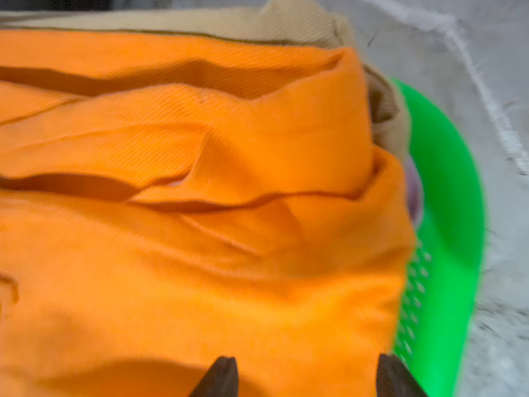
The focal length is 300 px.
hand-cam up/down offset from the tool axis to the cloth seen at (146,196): Up: 3.2 centimetres.
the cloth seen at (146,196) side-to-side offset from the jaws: Left: 7.1 centimetres.
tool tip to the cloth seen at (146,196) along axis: 5.2 centimetres.
